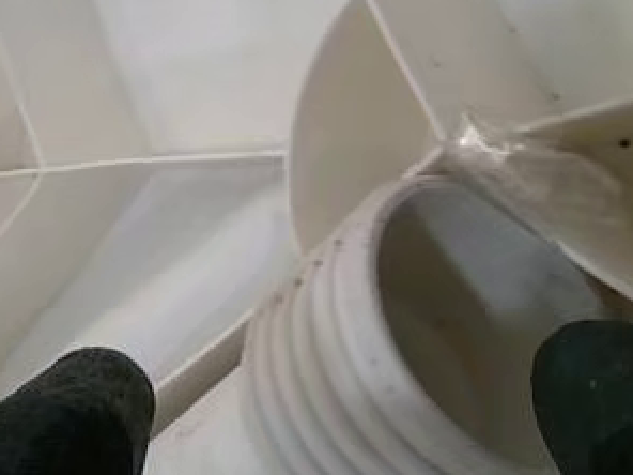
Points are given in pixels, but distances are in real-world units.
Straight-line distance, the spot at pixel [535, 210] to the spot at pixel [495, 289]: 15 mm.
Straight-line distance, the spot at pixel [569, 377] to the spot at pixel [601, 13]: 83 mm.
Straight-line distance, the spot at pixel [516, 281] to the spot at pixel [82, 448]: 68 mm.
